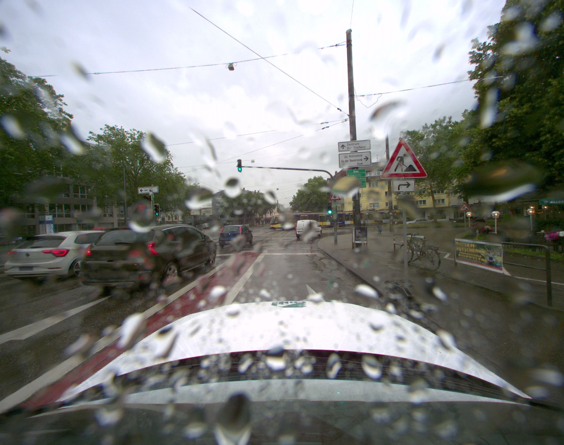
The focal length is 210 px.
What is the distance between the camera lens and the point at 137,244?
4577 millimetres

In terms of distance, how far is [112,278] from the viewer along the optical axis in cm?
427

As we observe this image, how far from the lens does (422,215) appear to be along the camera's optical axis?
56.6m

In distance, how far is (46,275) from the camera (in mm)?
5747

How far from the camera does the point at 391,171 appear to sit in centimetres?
383

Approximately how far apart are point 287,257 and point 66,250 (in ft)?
23.4

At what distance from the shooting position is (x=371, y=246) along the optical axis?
12.8m

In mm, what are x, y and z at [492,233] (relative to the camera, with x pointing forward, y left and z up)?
(12832, -12581, -742)

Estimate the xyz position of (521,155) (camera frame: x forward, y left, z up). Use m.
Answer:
(13.53, -15.08, 4.15)

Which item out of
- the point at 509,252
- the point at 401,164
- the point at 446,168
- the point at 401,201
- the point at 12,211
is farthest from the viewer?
the point at 401,201

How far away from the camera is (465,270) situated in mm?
7003

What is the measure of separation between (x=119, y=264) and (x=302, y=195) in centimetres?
7143

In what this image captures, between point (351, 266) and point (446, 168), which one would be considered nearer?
point (351, 266)

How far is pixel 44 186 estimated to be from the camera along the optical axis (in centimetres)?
3218

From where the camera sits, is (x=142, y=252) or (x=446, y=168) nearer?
(x=142, y=252)

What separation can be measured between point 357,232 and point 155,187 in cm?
1384

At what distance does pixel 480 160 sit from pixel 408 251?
13.7m

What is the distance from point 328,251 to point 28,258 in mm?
10416

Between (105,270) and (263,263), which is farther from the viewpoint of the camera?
(263,263)

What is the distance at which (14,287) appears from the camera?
5.57 metres

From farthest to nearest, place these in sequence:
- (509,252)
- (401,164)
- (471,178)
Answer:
(471,178) → (509,252) → (401,164)

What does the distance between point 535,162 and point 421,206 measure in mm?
44343

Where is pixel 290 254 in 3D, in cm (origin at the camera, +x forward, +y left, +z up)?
(1015, -21, -158)
